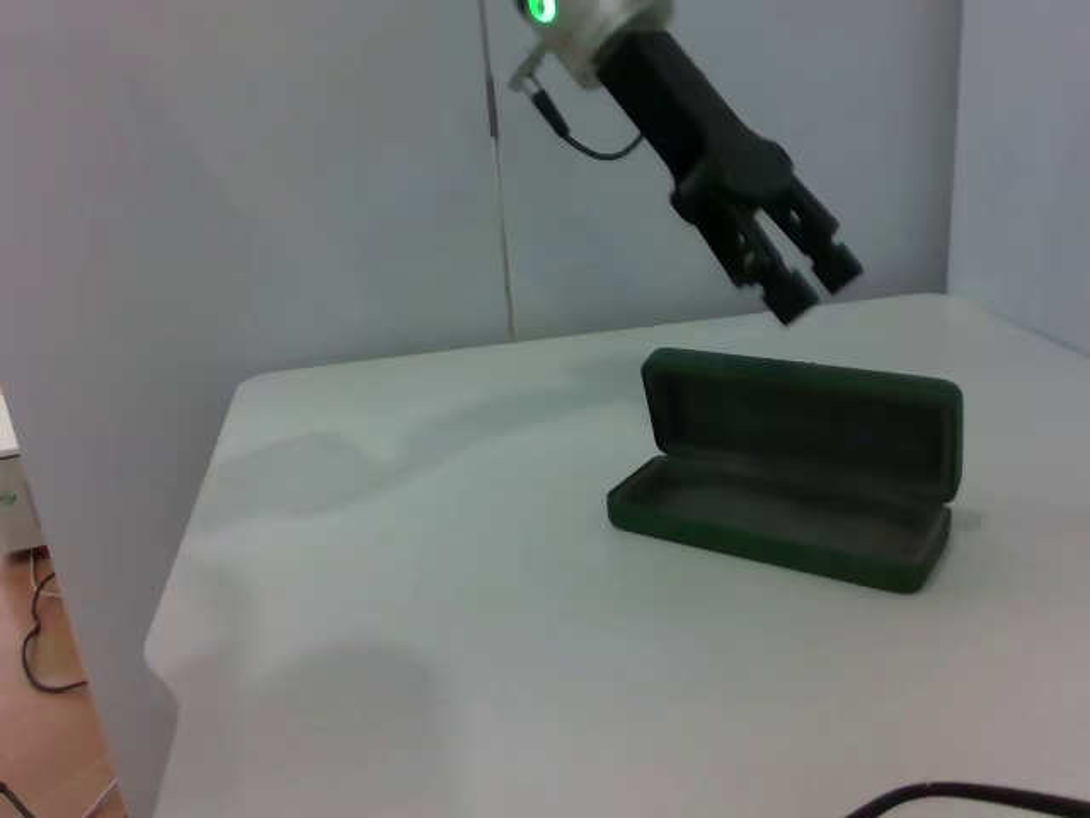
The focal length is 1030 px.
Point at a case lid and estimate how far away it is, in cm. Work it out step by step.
Position in the image: (830, 426)
Endpoints: (650, 407), (961, 444)
Size in pixels = √((961 - 650)² + (444 - 407)²) = 313 px
True size ≈ 16.7 cm
Distance from the camera = focal length × true size / size in pixels = 1030 × 16.7 / 313 = 55.0 cm
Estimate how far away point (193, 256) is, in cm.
75.6
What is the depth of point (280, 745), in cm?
39.6
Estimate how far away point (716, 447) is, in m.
0.577
